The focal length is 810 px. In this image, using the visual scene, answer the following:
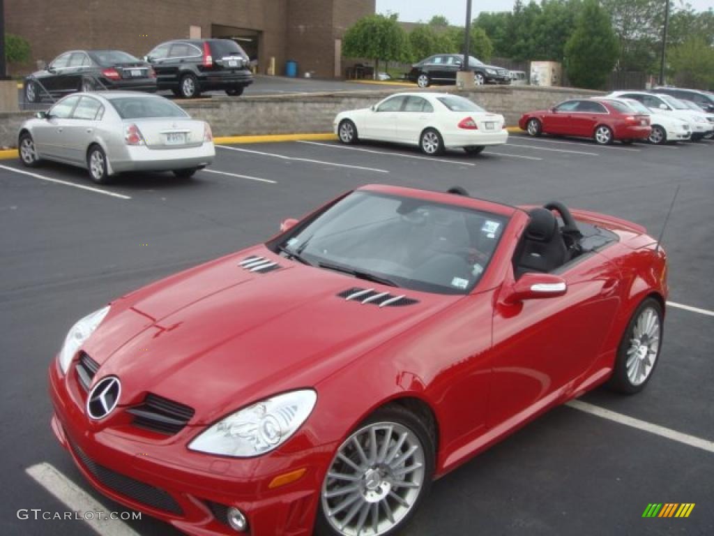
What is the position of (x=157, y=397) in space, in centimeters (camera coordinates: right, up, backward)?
(-83, -54, -334)

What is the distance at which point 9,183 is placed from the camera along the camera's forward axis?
12898 mm

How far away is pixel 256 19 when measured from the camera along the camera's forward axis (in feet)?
161

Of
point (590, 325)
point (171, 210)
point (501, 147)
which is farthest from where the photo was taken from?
point (501, 147)

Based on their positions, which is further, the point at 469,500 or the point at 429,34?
the point at 429,34

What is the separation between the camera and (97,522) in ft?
11.7

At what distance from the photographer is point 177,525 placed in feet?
10.4

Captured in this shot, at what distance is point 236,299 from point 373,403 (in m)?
1.11

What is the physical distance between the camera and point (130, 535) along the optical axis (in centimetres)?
348

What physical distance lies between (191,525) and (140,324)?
1.15m

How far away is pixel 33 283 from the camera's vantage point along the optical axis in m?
7.45

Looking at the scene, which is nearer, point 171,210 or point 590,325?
point 590,325

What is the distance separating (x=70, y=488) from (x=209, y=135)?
10446mm

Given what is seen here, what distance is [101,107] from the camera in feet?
43.2

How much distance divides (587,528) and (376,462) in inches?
44.2

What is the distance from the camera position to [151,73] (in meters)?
22.7

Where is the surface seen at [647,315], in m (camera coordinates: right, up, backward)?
(1.95, -0.32, -5.40)

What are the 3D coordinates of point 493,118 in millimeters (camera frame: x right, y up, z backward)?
(3424, 3757, -20234)

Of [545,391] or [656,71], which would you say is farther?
[656,71]

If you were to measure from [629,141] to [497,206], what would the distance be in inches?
964

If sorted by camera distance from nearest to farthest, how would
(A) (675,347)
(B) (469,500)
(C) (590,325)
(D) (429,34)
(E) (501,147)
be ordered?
(B) (469,500) < (C) (590,325) < (A) (675,347) < (E) (501,147) < (D) (429,34)

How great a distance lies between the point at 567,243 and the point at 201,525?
3186 mm

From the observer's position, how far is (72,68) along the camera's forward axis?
22.5 meters
